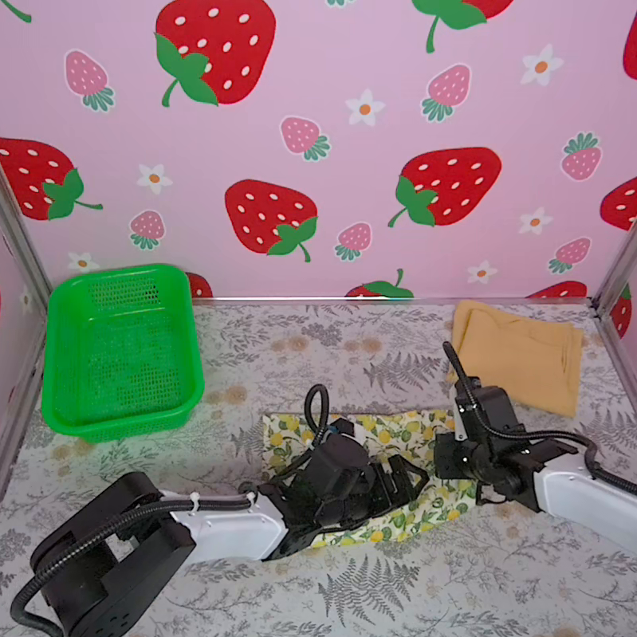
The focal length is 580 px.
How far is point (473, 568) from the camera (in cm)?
88.5
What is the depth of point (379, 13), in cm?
84.9
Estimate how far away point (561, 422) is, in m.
1.06
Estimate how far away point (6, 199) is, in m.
1.05
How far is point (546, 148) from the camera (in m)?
1.02
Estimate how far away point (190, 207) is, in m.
1.11
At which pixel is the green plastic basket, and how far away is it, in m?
(122, 359), 1.138 m
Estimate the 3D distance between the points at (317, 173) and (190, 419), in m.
0.50
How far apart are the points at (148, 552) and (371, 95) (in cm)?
78.7
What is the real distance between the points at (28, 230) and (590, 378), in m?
1.12
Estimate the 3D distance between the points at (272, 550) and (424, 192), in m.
0.73
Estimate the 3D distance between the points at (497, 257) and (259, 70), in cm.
60.8
